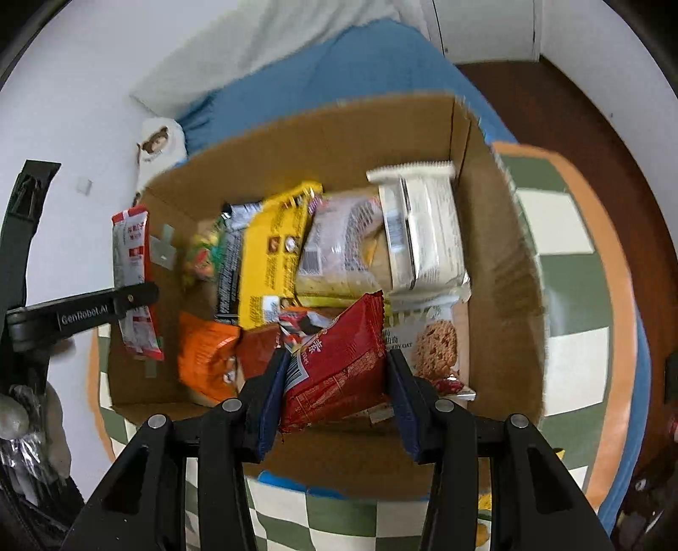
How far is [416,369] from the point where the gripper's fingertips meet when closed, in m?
0.07

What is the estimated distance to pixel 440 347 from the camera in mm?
171

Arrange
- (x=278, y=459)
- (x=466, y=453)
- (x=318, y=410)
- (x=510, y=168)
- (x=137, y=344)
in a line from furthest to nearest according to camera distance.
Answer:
1. (x=510, y=168)
2. (x=137, y=344)
3. (x=278, y=459)
4. (x=318, y=410)
5. (x=466, y=453)

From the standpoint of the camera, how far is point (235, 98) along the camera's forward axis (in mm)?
983

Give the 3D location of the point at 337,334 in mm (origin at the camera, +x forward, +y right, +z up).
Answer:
(107, -1, -20)

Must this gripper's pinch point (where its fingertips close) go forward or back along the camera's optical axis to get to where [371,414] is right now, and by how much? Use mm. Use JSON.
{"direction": "forward", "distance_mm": 53}

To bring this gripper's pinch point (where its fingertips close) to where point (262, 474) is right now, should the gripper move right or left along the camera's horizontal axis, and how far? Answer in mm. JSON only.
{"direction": "left", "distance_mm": 43}

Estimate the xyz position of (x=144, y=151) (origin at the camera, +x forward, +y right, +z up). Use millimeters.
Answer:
(934, -993, 695)

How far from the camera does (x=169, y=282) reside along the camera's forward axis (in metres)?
0.27

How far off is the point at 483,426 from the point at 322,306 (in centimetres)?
15.4

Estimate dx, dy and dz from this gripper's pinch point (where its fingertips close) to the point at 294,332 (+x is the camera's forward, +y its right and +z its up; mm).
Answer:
(71, -35, 1)

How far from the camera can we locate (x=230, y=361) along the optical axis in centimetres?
23.0

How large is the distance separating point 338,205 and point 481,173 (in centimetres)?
11.2

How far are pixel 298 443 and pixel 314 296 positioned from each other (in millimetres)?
119

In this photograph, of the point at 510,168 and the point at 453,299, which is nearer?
the point at 453,299

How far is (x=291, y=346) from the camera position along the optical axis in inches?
8.08

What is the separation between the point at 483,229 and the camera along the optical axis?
0.16 m

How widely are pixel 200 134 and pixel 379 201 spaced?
4.237 ft

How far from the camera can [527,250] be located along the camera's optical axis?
107 millimetres

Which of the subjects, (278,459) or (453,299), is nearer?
(278,459)

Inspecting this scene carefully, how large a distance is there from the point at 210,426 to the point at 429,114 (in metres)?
0.23

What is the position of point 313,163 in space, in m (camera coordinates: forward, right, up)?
(0.225, -0.023, 0.114)

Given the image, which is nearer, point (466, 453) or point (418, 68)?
point (466, 453)

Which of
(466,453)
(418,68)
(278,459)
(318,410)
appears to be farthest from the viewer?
(418,68)

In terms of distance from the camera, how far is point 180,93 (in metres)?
1.01

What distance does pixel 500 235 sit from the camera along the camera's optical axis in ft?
0.45

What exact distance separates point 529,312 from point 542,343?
2.0 centimetres
